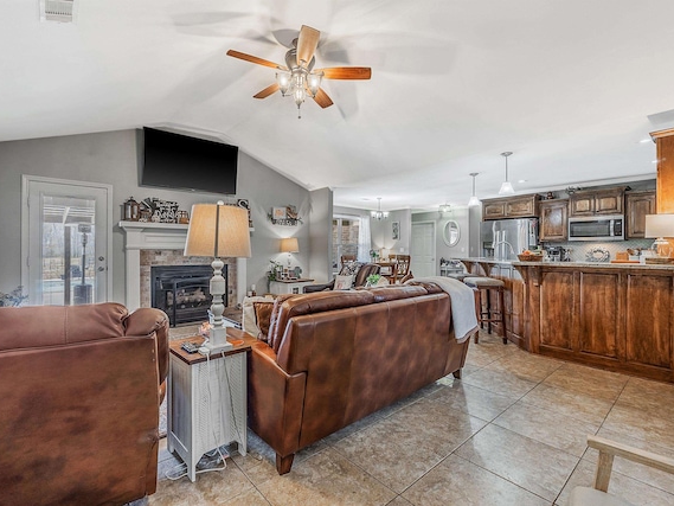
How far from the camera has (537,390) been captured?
9.25 ft

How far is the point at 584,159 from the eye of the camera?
4677mm

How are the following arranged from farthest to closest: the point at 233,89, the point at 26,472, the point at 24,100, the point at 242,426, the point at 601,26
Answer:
the point at 233,89, the point at 24,100, the point at 601,26, the point at 242,426, the point at 26,472

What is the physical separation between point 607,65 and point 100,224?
18.7 feet

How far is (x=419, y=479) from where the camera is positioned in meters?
1.73

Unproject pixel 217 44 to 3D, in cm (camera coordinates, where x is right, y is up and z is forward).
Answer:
(-99, 172, 273)

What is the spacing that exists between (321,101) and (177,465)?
2.90m

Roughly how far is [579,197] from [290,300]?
6.30 m

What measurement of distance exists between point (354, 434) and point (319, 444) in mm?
250

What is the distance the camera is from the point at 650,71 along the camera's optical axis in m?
2.63

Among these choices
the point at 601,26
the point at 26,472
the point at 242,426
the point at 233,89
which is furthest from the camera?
the point at 233,89

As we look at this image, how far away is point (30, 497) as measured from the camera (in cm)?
113

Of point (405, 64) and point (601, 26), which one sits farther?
point (405, 64)

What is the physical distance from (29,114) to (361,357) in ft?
12.7

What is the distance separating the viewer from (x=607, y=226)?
580 centimetres

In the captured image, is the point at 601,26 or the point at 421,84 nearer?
the point at 601,26

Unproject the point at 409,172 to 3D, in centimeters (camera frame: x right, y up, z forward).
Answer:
(115, 129, 542)

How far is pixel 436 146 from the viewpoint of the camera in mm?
4333

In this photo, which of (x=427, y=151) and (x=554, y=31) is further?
(x=427, y=151)

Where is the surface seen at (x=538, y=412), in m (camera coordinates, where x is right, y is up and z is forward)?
(1.43, -1.14, 2.44)

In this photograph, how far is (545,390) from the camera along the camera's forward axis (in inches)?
111

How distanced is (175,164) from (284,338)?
4329 millimetres

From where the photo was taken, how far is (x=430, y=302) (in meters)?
2.41
